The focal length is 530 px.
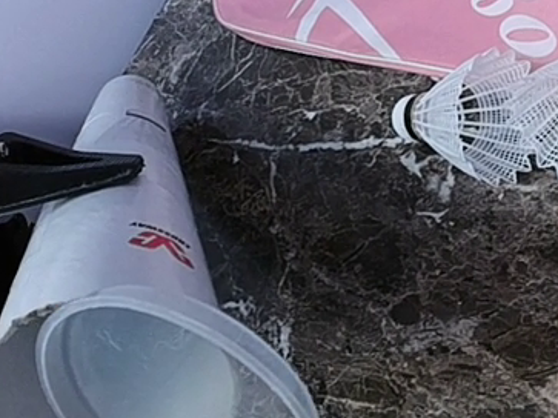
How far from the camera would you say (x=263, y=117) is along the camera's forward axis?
0.390 meters

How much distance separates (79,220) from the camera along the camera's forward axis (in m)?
0.156

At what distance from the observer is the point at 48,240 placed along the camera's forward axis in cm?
15.0

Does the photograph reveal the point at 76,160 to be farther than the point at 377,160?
No

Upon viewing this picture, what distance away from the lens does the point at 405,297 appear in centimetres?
25.5

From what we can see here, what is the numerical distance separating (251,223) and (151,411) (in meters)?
0.234

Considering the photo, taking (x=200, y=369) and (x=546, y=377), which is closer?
(x=200, y=369)

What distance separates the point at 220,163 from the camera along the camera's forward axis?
0.405 m

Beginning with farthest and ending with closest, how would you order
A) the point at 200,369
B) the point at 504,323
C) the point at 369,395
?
the point at 369,395, the point at 504,323, the point at 200,369

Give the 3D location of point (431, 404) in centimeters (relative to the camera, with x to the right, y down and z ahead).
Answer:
(6.9, 9.1, 22.4)

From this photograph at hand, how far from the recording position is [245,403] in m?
0.117

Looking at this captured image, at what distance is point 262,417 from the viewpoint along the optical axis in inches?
4.51

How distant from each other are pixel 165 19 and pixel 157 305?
1.887 ft

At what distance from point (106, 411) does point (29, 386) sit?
22 mm

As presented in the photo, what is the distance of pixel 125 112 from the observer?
11.00 inches

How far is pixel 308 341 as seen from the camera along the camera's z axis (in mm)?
285

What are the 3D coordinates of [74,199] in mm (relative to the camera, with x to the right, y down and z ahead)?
(-71, -3, 175)

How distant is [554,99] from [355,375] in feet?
0.534

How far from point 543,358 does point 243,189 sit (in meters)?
0.235

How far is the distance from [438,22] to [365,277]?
0.160 meters

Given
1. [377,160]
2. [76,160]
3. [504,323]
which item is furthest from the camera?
[377,160]

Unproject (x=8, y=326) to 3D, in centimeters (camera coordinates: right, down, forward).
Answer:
(-6.4, 2.8, 11.2)

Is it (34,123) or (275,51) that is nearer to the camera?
(275,51)
